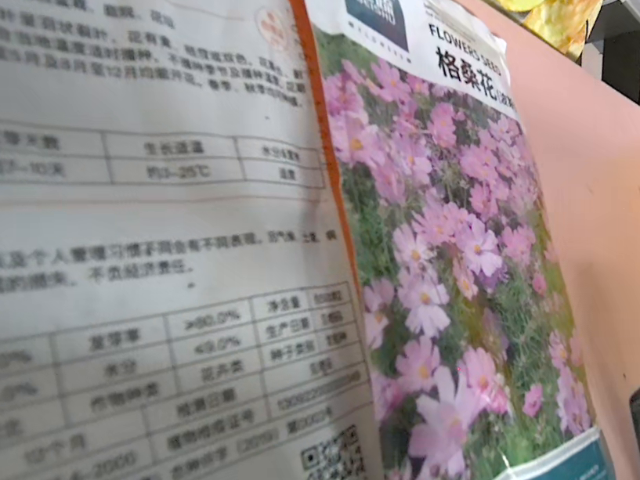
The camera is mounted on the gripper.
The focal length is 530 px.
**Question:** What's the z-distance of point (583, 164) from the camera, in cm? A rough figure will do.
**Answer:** 23 cm from the camera.

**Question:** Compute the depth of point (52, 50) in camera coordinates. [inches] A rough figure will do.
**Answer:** It's roughly 4 in from the lens.

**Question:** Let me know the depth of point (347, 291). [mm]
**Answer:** Around 121 mm.

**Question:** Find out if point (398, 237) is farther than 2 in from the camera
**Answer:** yes

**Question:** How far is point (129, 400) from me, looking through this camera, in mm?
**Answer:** It's roughly 90 mm from the lens.

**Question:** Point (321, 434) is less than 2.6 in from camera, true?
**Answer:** no

